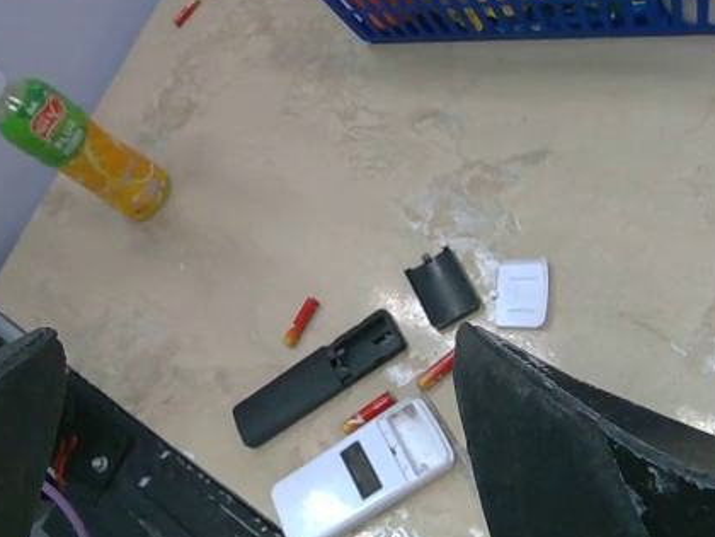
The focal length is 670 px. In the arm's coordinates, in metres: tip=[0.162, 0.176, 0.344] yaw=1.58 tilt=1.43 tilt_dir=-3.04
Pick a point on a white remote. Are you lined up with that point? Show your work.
White remote: at (390, 457)
Going straight down, the gripper lands at: (572, 529)
Offset right in the image ≈ -0.103 m
Offset up in the image ≈ 0.053 m
Image right, in the arm's axes = (cos(yaw), sin(yaw)) = (cos(1.58), sin(1.58)) = (-0.009, 1.000)
Image up, in the arm's axes = (-sin(yaw), cos(yaw)) = (-1.000, -0.009)
Move = offset right × image right + offset up × image up = -0.103 × (-0.009, 1.000) + 0.053 × (-1.000, -0.009) = (-0.052, -0.103) m
New position = tip + move = (0.162, 0.176) + (-0.052, -0.103) = (0.110, 0.073) m
Distance to move = √((-0.052)² + (-0.103)²) = 0.115 m
Lined up (within 0.02 m)? 0.115 ≥ 0.02, so no
